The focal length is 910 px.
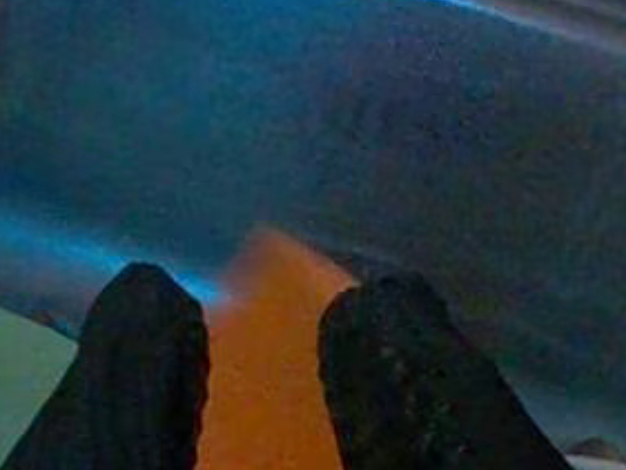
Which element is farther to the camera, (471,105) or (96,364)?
(471,105)

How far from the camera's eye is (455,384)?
0.257ft

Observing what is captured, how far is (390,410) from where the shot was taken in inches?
3.17

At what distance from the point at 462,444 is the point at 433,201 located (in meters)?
0.30

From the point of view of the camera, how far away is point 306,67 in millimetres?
350

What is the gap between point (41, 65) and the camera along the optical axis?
0.36m

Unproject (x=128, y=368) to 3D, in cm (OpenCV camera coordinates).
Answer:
(-1.6, 1.2, 7.8)

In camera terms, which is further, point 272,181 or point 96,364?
point 272,181

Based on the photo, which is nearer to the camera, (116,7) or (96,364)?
(96,364)

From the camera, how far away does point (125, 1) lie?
1.136ft

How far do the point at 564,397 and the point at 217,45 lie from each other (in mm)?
203

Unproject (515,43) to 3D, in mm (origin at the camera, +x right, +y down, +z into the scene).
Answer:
(72, -69, 335)

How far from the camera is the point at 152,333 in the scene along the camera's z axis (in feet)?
0.28

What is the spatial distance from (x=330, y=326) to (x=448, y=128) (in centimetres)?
25.9

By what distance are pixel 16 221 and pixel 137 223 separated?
0.173 ft

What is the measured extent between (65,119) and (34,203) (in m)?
0.04

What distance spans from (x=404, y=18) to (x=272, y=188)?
0.09 meters

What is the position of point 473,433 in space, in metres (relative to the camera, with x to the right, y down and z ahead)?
(0.012, 0.016, 0.072)

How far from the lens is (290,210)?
0.38 metres

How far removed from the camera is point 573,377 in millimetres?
382

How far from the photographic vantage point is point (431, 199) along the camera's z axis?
36.5 cm
